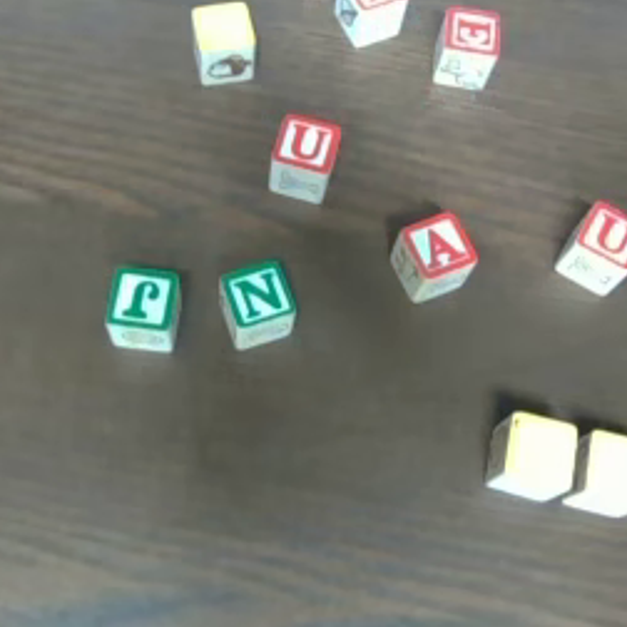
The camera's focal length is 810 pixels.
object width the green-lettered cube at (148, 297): 3.1 centimetres
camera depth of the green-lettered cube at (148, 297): 37.4 centimetres
